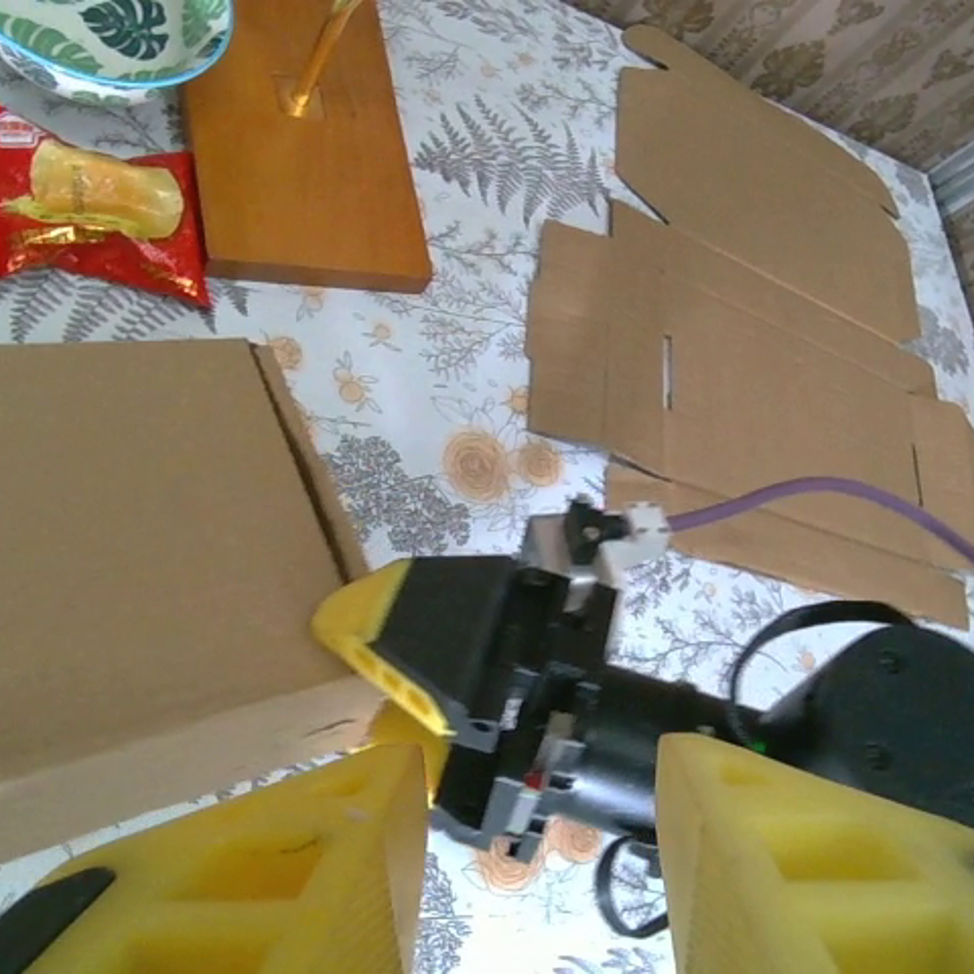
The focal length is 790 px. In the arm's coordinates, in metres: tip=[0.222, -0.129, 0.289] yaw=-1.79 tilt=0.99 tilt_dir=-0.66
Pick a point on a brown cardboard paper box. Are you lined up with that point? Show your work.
Brown cardboard paper box: at (112, 538)
Going straight down, the gripper lands at: (164, 815)
Offset right in the image ≈ -0.040 m
Offset up in the image ≈ 0.083 m
Image right, in the arm's axes = (cos(yaw), sin(yaw)) = (cos(-1.79), sin(-1.79)) = (-0.217, -0.976)
Image up, in the arm's axes = (-sin(yaw), cos(yaw)) = (0.976, -0.217)
Move = offset right * image right + offset up * image up = -0.040 * (-0.217, -0.976) + 0.083 * (0.976, -0.217) = (0.090, 0.021) m
New position = tip + move = (0.222, -0.129) + (0.090, 0.021) = (0.312, -0.108) m
Length of the move = sqrt(0.090^2 + 0.021^2) = 0.092 m
Lined up (within 0.02 m)? 0.092 >= 0.02, so no
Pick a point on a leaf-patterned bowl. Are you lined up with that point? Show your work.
Leaf-patterned bowl: at (100, 51)
Going straight down, the gripper lands at: (164, 815)
Offset right in the image ≈ -0.087 m
Offset up in the image ≈ 0.343 m
Image right, in the arm's axes = (cos(yaw), sin(yaw)) = (cos(-1.79), sin(-1.79)) = (-0.217, -0.976)
Image up, in the arm's axes = (-sin(yaw), cos(yaw)) = (0.976, -0.217)
Move = offset right * image right + offset up * image up = -0.087 * (-0.217, -0.976) + 0.343 * (0.976, -0.217) = (0.354, 0.010) m
New position = tip + move = (0.222, -0.129) + (0.354, 0.010) = (0.576, -0.119) m
Length of the move = sqrt(0.354^2 + 0.010^2) = 0.354 m
Lined up (within 0.02 m)? 0.354 >= 0.02, so no
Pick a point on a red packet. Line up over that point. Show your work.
Red packet: at (49, 203)
Going straight down, the gripper lands at: (164, 815)
Offset right in the image ≈ -0.088 m
Offset up in the image ≈ 0.242 m
Image right, in the arm's axes = (cos(yaw), sin(yaw)) = (cos(-1.79), sin(-1.79)) = (-0.217, -0.976)
Image up, in the arm's axes = (-sin(yaw), cos(yaw)) = (0.976, -0.217)
Move = offset right * image right + offset up * image up = -0.088 * (-0.217, -0.976) + 0.242 * (0.976, -0.217) = (0.255, 0.033) m
New position = tip + move = (0.222, -0.129) + (0.255, 0.033) = (0.477, -0.096) m
Length of the move = sqrt(0.255^2 + 0.033^2) = 0.257 m
Lined up already (within 0.02 m)? 0.257 >= 0.02, so no
